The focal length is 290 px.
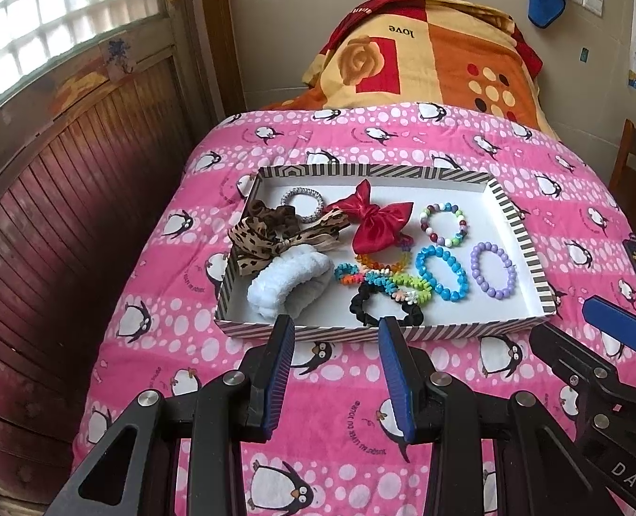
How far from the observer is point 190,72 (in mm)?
537

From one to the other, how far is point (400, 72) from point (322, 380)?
551 millimetres

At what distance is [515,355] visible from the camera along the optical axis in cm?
22.7

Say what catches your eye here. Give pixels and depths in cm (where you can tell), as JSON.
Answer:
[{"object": "wooden panelled wall", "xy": [56, 212]}, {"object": "red bow", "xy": [379, 222], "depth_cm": 30.6}, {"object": "blue bead bracelet", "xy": [442, 273]}, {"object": "multicolour bead bracelet", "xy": [443, 224]}, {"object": "purple bead bracelet", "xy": [493, 270]}, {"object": "black scrunchie", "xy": [386, 309]}]

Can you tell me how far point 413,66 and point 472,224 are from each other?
369mm

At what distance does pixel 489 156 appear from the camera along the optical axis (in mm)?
404

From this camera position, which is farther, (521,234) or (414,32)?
(414,32)

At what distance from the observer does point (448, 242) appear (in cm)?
31.1

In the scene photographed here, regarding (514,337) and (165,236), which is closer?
(514,337)

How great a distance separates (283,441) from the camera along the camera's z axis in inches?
8.00

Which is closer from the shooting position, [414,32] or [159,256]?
[159,256]

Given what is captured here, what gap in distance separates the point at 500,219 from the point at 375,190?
176mm

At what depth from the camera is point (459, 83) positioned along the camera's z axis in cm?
46.2

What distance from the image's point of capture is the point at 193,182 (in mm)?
404

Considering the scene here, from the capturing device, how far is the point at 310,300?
27.4cm

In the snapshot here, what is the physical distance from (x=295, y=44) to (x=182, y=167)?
43.6 centimetres

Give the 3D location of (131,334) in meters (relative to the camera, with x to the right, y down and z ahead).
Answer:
(-0.207, 0.084, 0.264)

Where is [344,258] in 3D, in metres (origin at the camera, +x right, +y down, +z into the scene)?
(0.028, 0.000, 0.312)
